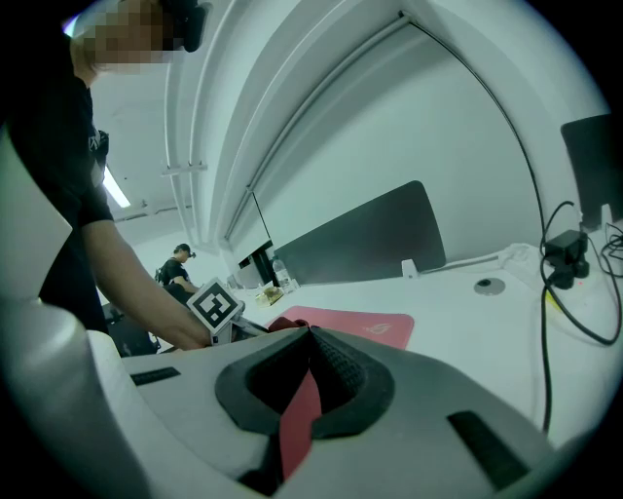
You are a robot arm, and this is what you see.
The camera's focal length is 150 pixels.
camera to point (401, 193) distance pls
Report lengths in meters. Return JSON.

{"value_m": 0.331}

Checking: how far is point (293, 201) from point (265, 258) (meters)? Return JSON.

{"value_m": 1.402}

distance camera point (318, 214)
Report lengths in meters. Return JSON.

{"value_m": 0.927}

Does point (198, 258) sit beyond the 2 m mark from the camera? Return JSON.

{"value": true}

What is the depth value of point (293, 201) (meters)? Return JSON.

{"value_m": 1.054}

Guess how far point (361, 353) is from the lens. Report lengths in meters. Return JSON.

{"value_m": 0.068}

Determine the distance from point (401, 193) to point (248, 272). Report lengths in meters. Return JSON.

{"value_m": 1.410}

